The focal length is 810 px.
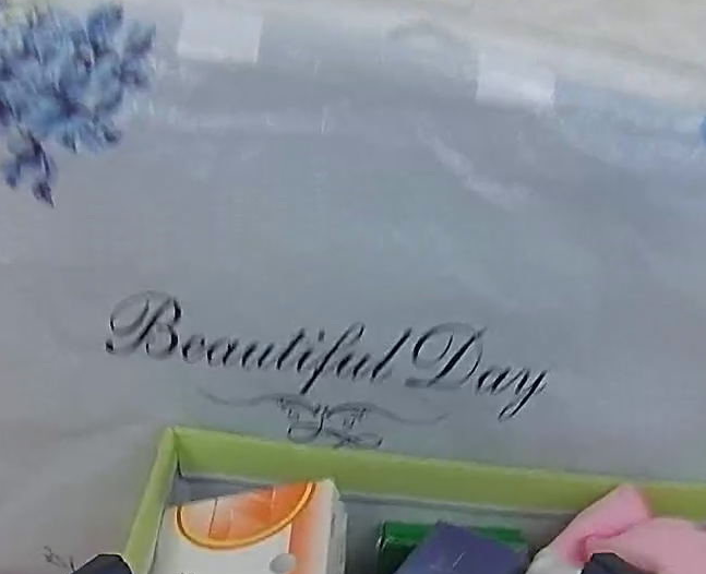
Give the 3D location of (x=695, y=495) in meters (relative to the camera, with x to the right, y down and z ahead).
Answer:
(0.152, 0.090, 0.327)

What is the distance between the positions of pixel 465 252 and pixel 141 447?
15.3cm

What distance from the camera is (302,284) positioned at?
0.997 ft

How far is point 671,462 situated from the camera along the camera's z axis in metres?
0.33

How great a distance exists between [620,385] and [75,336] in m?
0.22

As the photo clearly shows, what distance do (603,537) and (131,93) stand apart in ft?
0.80

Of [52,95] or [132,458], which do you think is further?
[132,458]

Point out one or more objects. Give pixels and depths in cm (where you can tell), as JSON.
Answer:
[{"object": "purple packet", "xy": [459, 557], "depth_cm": 28.1}, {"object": "pink-and-white sock", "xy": [672, 565]}, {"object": "shallow green tray", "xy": [475, 474], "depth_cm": 32.1}]

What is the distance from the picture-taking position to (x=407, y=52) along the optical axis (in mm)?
286

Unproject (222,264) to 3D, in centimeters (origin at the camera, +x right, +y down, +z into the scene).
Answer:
(-4.9, -0.9, 30.1)

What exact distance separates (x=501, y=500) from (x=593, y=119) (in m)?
0.16

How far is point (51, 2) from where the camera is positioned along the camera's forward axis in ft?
0.92

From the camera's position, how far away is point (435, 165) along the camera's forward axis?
11.52 inches

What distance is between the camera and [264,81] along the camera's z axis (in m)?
0.28

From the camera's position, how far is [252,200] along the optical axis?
0.29 m

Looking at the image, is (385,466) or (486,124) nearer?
(486,124)

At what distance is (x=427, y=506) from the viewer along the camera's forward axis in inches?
12.71
